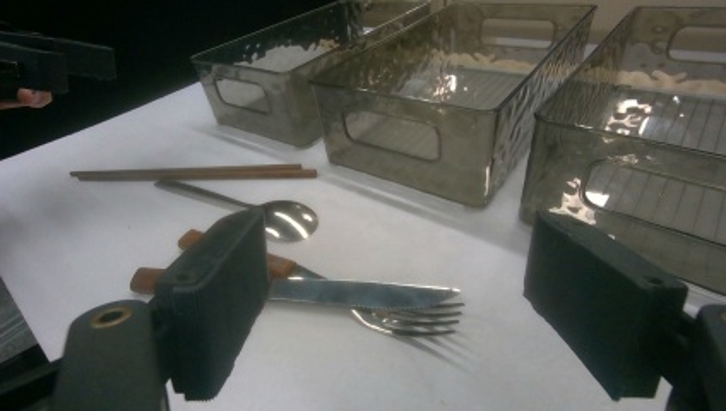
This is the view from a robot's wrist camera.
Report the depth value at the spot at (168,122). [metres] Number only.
0.457
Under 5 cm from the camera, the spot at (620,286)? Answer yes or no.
no
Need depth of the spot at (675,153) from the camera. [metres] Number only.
0.165
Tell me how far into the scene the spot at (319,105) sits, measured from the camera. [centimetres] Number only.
30.0
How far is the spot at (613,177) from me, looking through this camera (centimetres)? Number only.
25.5
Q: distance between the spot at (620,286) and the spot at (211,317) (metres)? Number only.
0.073
